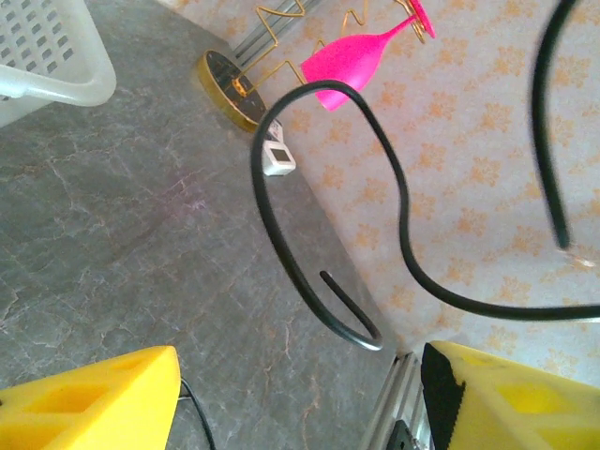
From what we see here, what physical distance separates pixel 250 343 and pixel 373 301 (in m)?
0.389

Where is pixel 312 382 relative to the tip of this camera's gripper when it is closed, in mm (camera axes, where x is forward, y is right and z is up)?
(325, 18, -143)

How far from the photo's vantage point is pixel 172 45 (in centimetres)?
55.8

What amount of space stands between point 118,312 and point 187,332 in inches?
2.49

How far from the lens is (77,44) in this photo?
227 millimetres

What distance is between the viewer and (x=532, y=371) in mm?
72

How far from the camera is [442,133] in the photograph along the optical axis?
0.678 m

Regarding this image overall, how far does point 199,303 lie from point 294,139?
539 millimetres

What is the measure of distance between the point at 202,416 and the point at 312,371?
0.175 metres

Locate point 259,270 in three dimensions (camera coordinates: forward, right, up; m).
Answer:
(0.446, -0.044, -0.054)

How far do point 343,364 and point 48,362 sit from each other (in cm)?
36.3

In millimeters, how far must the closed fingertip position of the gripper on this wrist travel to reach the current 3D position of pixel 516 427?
50

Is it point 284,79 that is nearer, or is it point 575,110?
point 575,110

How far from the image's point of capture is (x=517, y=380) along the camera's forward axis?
69 millimetres

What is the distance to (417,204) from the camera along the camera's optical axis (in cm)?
70.9

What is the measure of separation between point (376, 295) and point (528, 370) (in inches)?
27.78

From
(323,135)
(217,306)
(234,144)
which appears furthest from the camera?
(323,135)

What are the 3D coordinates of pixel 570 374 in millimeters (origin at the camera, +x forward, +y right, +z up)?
(630, 474, -256)

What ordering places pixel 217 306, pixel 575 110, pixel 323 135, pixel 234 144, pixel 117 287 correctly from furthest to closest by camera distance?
1. pixel 323 135
2. pixel 575 110
3. pixel 234 144
4. pixel 217 306
5. pixel 117 287

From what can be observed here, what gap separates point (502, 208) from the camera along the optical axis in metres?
0.649

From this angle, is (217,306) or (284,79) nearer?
(217,306)

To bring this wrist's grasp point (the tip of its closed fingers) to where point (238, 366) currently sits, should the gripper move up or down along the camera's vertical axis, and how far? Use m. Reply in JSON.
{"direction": "down", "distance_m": 0.094}

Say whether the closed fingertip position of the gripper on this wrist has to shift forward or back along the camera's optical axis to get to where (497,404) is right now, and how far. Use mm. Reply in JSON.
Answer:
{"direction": "back", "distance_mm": 32}

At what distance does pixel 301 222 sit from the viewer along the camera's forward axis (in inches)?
24.13

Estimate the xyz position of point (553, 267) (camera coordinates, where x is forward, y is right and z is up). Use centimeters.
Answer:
(62.6, 44.3, -7.2)

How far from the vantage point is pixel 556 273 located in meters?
0.625

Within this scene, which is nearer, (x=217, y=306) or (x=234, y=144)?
(x=217, y=306)
